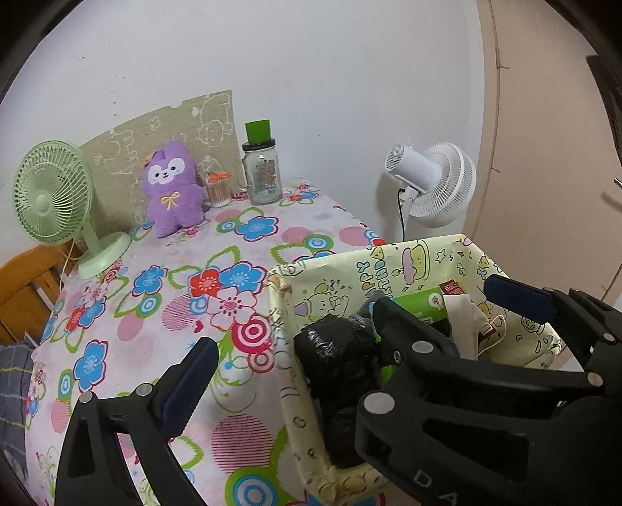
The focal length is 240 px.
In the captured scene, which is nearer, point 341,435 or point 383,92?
point 341,435

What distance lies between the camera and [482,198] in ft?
3.062

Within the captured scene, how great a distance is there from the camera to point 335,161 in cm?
68.3

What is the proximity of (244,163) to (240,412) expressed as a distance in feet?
1.550

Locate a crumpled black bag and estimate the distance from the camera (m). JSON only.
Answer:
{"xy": [338, 350], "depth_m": 0.149}

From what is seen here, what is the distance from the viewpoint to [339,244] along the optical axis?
38.4 cm

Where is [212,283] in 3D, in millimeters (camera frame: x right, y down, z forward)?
(-148, 16, 329)

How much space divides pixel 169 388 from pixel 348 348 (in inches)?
4.41

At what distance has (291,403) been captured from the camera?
0.104 meters

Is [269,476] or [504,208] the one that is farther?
[504,208]

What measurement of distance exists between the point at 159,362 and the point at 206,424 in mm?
102

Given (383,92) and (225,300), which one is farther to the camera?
(383,92)

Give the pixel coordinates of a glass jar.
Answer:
[264, 171]

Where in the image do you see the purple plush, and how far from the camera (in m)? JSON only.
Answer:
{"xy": [173, 187], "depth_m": 0.429}

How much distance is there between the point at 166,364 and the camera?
0.226 meters

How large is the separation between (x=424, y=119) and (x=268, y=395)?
0.960 meters

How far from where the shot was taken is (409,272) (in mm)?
212

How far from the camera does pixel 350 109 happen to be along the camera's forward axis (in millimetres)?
594

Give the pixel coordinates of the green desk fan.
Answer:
(55,195)

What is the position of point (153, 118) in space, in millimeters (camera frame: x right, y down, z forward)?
(-394, -378, 398)

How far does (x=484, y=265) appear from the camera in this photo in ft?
0.595

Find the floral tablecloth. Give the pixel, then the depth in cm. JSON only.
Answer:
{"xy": [163, 311], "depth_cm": 28.9}
